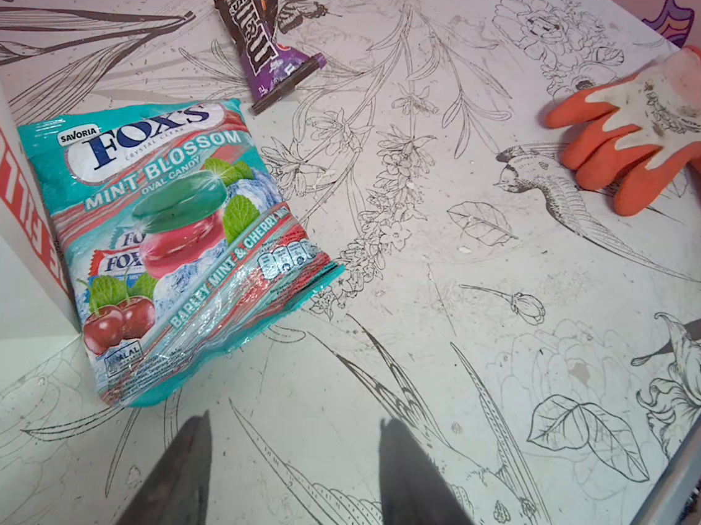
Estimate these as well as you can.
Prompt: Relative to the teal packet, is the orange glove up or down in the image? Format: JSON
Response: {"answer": "up"}

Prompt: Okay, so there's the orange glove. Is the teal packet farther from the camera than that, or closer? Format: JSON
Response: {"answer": "closer"}

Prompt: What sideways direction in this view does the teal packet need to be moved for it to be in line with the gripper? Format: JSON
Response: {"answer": "right"}

